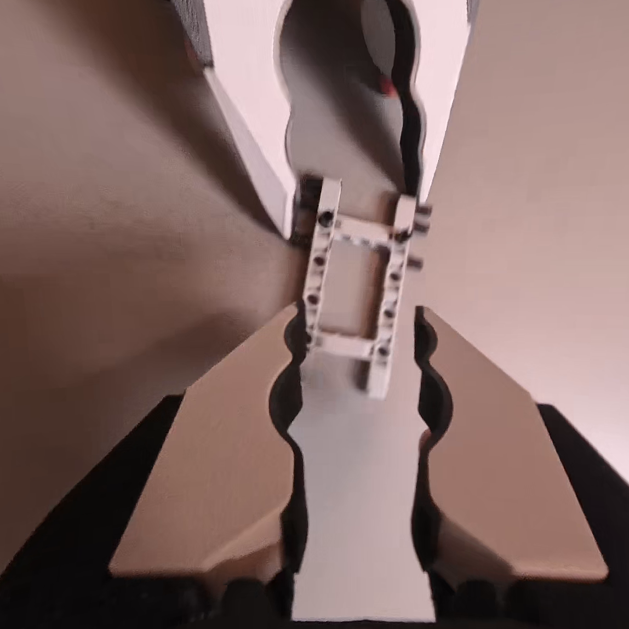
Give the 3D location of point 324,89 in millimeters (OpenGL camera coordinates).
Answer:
(7, 96, -201)

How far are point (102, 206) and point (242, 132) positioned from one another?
7.3cm

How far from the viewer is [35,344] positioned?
18.3 cm

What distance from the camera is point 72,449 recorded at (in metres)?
0.18

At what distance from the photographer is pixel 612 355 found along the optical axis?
0.630 feet

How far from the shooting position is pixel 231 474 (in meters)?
0.08

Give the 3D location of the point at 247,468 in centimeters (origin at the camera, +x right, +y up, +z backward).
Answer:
(-1.1, -2.7, -7.7)

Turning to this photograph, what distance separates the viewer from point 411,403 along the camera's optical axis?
186 millimetres

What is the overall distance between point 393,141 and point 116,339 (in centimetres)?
14.3

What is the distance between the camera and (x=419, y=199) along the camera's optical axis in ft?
0.62

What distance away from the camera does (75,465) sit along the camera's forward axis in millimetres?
178

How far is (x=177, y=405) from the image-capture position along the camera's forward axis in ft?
0.31

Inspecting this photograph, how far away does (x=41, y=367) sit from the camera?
0.597 ft

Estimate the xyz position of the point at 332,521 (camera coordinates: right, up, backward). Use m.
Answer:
(0.009, -0.088, -0.179)
